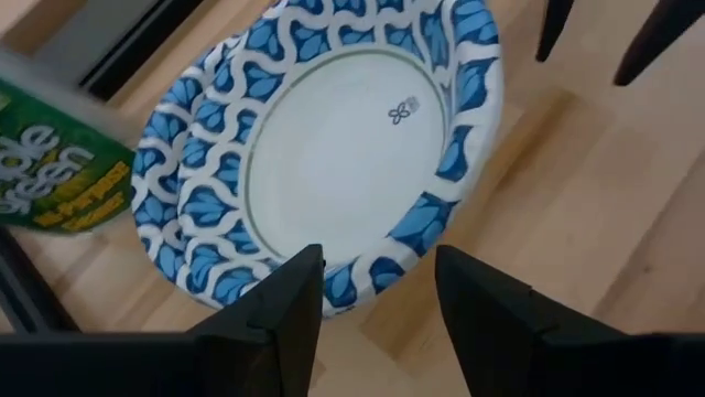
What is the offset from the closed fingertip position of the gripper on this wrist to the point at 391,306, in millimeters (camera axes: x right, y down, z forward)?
(12, 43, 105)

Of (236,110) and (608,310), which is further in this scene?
(236,110)

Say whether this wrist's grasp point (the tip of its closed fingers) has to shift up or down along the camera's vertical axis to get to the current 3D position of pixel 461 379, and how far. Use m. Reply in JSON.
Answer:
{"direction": "down", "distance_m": 0.079}

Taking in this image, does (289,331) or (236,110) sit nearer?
(289,331)

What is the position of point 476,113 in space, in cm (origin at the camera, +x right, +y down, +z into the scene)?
(4.5, -3.3, 13.3)

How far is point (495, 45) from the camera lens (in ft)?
0.450

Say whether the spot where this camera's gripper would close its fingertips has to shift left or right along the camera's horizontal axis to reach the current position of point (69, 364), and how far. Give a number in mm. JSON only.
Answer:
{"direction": "left", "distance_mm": 38}

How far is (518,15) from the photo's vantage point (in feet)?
0.842

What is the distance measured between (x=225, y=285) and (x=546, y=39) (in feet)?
0.638

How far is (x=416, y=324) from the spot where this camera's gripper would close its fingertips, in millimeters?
115

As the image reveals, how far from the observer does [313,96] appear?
0.230 m

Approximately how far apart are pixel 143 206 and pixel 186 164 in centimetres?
3.6

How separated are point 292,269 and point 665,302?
210 millimetres

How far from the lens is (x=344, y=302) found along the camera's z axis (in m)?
0.141

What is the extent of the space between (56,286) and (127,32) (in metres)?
0.215

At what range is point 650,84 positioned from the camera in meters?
0.223

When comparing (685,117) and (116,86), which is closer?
(685,117)

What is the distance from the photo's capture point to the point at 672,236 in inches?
7.71

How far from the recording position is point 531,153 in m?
0.225

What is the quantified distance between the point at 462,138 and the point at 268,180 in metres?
0.137

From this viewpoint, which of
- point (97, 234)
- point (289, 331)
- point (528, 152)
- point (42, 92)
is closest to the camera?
point (289, 331)

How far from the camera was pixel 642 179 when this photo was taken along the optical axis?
0.207 metres

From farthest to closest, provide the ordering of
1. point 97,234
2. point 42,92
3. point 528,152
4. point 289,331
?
point 97,234 > point 528,152 > point 42,92 > point 289,331

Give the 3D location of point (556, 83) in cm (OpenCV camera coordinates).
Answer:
(13.4, -7.9, 23.6)

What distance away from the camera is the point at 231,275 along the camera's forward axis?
18.7 centimetres

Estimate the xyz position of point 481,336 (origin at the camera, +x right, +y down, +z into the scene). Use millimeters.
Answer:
(28, 30, 78)

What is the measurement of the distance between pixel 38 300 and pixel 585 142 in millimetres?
382
